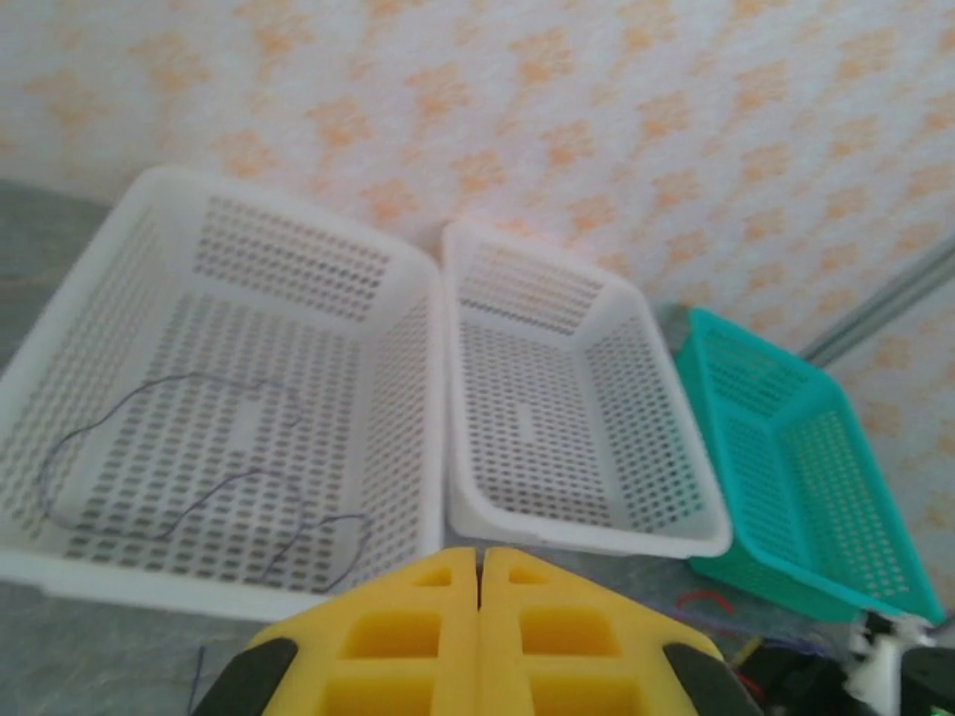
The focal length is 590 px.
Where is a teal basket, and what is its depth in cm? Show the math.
Location: (824, 548)
Edges: (693, 310), (831, 620)
Size in the image = √((831 − 693)² + (620 − 310)²) = 339 px
Physical size ≈ 37.1 cm
Distance = focal length × physical size ÷ size in the image = 590 × 37.1 ÷ 339 = 64.6 cm
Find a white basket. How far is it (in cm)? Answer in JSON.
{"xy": [306, 316], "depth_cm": 57.5}
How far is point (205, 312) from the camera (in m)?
0.53
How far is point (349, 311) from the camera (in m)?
0.58
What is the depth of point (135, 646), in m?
0.36
